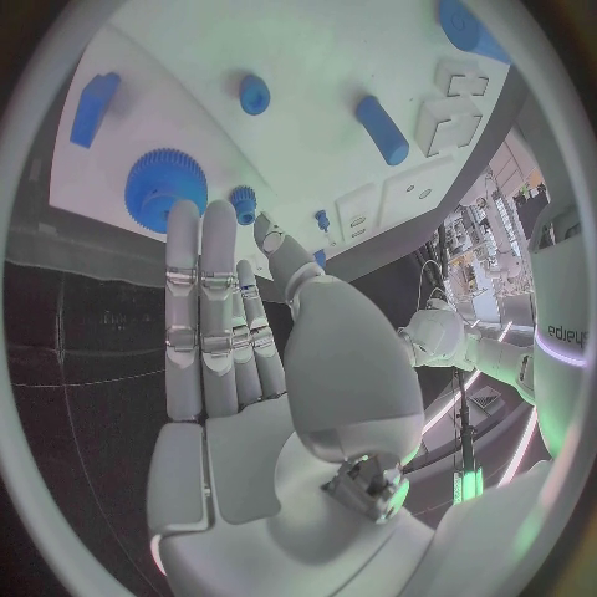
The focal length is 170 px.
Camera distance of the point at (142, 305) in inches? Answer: Depth: 19.3 in.
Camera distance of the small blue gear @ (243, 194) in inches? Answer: Depth: 4.8 in.
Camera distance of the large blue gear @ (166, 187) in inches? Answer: Depth: 3.0 in.
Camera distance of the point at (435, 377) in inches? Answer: Depth: 41.8 in.
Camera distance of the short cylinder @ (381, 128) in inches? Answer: Depth: 2.7 in.
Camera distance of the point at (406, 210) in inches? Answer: Depth: 9.2 in.
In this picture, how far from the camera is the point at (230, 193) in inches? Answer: It's 4.9 in away.
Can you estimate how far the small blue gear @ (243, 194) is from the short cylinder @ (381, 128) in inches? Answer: Straight line: 4.1 in.
